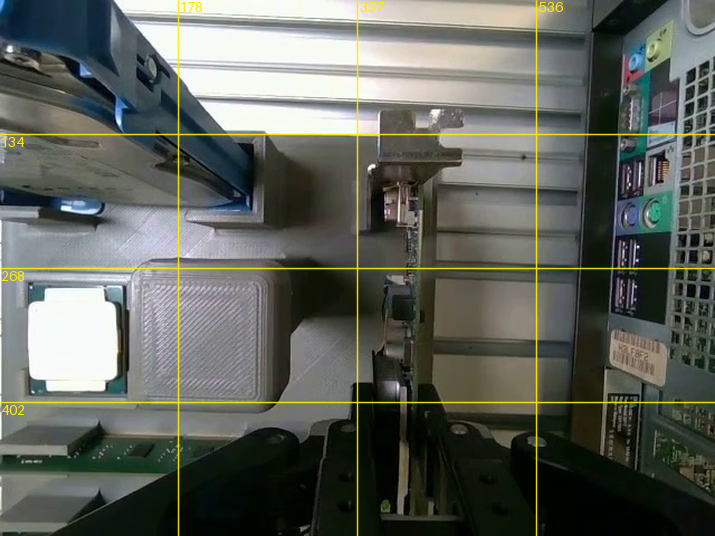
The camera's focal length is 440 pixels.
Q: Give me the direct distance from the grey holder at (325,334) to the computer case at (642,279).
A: 14.5 centimeters
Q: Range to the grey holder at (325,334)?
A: 22.1 centimeters
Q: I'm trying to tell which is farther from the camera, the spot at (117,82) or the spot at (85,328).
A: The spot at (85,328)
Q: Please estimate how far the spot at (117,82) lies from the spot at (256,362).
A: 5.6 centimeters
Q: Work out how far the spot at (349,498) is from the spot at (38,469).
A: 19.1 centimeters
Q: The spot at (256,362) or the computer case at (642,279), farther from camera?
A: The computer case at (642,279)
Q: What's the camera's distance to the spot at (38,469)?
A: 19.5 centimeters
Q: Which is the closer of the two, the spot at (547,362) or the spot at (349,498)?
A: The spot at (349,498)
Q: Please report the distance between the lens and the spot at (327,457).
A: 9.3 centimeters
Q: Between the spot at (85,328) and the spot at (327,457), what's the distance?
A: 16.5 centimeters
